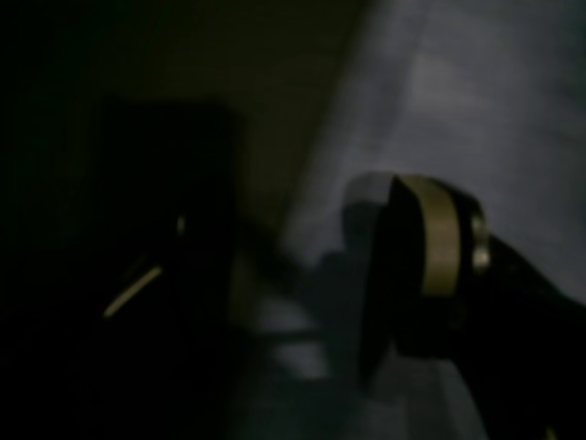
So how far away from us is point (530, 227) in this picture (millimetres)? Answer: 132mm.
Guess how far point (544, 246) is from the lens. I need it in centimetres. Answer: 13.0cm.
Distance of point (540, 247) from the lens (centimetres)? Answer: 13.1cm.
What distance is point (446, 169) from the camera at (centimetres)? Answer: 13.5cm.
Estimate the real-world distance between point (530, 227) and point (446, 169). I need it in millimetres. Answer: 33mm.
